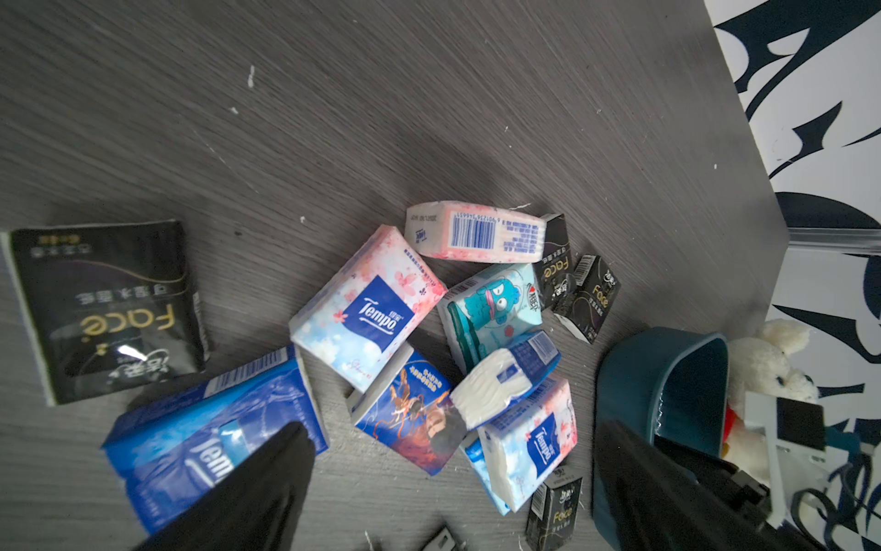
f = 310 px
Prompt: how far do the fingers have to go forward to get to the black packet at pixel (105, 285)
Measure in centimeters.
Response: That'd be 3.9 cm.

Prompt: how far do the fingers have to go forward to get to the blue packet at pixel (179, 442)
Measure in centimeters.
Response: That'd be 2.2 cm.

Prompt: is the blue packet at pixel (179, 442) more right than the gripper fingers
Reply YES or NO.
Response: NO

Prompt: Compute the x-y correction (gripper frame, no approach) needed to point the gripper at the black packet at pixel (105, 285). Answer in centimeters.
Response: It's 13.0 cm left and 2.9 cm up in the gripper's frame.

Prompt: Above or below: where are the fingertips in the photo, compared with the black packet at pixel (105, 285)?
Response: The fingertips appear below the black packet at pixel (105, 285) in the photo.

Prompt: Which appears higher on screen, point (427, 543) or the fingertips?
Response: The fingertips are higher in the picture.

